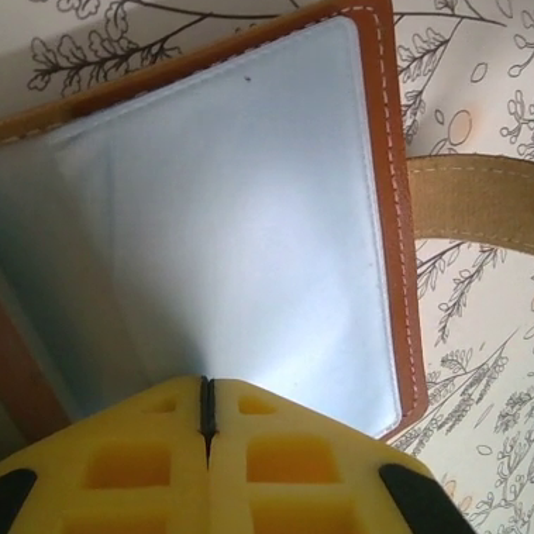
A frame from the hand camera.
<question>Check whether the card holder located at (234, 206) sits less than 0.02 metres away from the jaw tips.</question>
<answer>No</answer>
